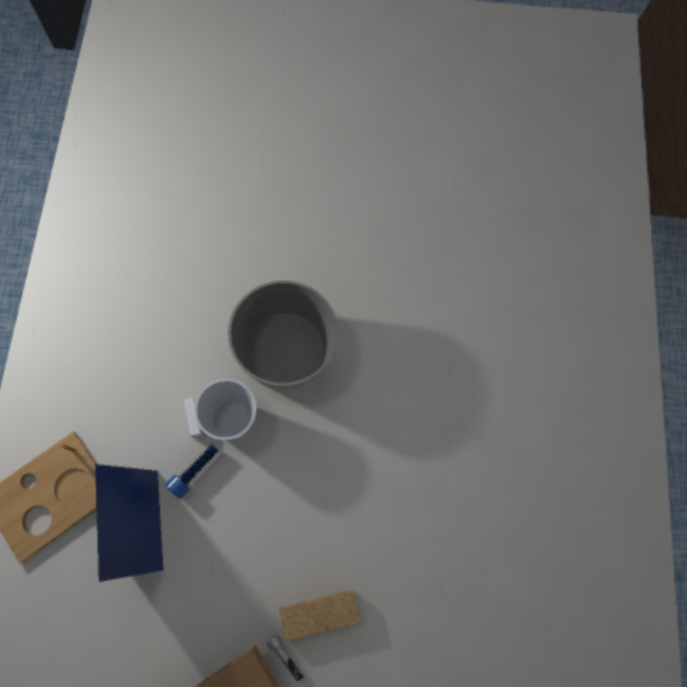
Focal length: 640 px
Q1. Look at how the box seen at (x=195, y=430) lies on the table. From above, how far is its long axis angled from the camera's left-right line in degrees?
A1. 75 degrees

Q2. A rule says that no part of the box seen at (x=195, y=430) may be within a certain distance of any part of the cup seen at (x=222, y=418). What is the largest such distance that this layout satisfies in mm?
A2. 13 mm

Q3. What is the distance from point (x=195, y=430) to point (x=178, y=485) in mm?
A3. 80 mm

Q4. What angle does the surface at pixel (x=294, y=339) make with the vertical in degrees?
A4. 90 degrees

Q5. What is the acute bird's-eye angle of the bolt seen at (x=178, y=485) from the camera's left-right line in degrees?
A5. 48 degrees

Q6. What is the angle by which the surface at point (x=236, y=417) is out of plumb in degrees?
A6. 90 degrees

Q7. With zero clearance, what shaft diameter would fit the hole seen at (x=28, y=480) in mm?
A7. 22 mm

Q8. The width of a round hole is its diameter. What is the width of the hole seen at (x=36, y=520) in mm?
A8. 40 mm

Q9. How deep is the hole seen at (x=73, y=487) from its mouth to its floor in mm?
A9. 5 mm

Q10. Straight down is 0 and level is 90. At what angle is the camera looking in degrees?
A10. 17 degrees

